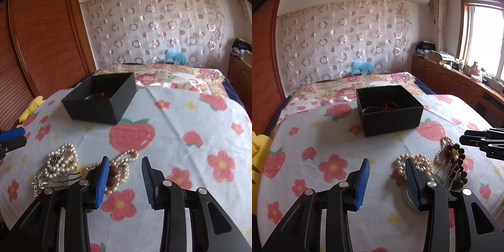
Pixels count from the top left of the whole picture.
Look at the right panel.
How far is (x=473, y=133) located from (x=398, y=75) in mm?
1349

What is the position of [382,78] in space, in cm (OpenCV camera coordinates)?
(4.1, -55.3, 131.5)

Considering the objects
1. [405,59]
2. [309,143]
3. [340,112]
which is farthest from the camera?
[405,59]

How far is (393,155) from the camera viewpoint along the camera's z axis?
0.210 m

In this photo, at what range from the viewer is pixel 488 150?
0.369 feet

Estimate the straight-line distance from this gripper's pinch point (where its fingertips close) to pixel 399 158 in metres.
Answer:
0.079

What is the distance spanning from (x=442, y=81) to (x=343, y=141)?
1.712 metres

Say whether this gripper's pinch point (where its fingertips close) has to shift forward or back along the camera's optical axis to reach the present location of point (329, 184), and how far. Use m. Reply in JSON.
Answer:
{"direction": "forward", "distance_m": 0.035}

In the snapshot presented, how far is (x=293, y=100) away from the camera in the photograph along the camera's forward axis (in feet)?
2.826

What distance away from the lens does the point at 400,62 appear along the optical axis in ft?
6.504

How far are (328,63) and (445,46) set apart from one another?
2.047 metres

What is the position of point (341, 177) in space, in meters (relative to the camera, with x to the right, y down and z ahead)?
(-0.061, 0.082, 0.175)

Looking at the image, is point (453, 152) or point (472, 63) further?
point (472, 63)

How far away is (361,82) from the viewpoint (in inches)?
48.84

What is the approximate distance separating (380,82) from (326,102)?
635 mm

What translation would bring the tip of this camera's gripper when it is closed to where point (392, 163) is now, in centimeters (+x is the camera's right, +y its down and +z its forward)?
(1.5, 2.3, 6.9)

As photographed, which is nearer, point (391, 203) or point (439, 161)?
point (391, 203)

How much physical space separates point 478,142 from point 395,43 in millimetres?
2166

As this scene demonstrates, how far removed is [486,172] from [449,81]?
1.542m

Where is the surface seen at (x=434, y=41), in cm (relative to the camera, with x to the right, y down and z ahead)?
(100.0, -160.3, 162.7)

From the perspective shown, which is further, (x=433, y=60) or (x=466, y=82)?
(x=433, y=60)

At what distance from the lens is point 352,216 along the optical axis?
0.127 m

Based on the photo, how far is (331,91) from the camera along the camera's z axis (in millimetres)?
1110

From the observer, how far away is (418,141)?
0.237 meters

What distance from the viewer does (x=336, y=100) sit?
89.0 centimetres

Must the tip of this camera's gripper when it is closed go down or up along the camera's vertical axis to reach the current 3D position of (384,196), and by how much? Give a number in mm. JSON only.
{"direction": "down", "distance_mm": 61}

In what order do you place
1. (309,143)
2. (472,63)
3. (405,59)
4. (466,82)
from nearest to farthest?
(309,143), (466,82), (472,63), (405,59)
